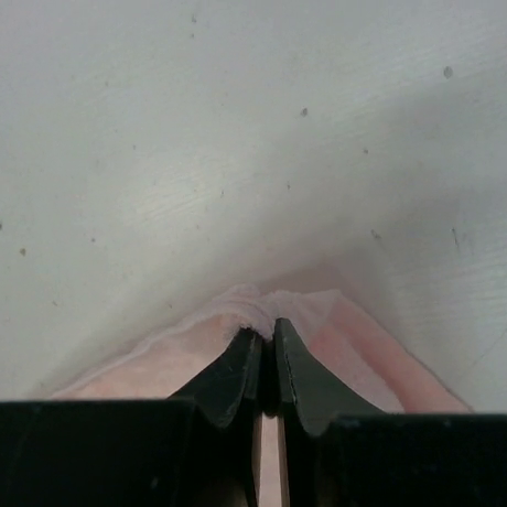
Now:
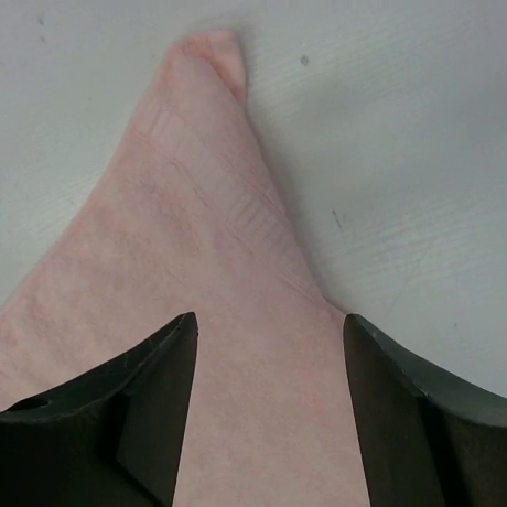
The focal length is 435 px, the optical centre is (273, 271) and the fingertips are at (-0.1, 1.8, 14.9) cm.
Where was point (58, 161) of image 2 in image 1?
[189, 150]
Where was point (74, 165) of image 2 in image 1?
[202, 156]
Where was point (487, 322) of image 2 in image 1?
out of view
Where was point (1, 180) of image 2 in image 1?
[134, 163]
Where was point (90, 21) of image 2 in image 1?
[240, 21]
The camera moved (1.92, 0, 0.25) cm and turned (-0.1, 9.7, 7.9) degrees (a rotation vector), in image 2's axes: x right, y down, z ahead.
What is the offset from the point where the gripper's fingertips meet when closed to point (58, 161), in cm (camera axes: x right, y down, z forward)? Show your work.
In image 1: (189, 150)
Lens distortion: small
With the camera's turn undone = (189, 150) rotated by (0.1, -9.7, -7.9) degrees = (92, 161)
Parallax in x = 92 - 58 = 34 px
Pixels from centre = 92 - 273 = -181 px
Depth = (focal length * move right - pixels from centre * move ahead) / parallax = (435 * 1.92 - (-181) * 0.25) / 34 = (835.2 - (-45.25)) / 34 = 880.45 / 34 = 25.9 cm
Right of the camera = (x - centre x) * depth / focal length = (58 - 273) * 25.9 / 435 = -12.8 cm
Down from the camera = (y - centre y) * depth / focal length = (161 - 271) * 25.9 / 435 = -6.5 cm
Offset = (right, down, depth) - fingertips = (-12.8, -6.5, 25.9) - (-0.1, 1.8, 14.9) = (-12.7, -8.3, 11.0) cm
Between the fingers? no
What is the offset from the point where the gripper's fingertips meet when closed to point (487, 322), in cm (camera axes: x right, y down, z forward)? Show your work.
In image 1: out of view, so can't triangulate
Depth ~ 25.9 cm
Right of the camera ~ 12.9 cm
Down from the camera ~ 3.1 cm
Offset = (right, down, depth) - fingertips = (12.9, 3.1, 25.9) - (-0.1, 1.8, 14.9) = (13.0, 1.3, 11.0) cm
Between the fingers? no
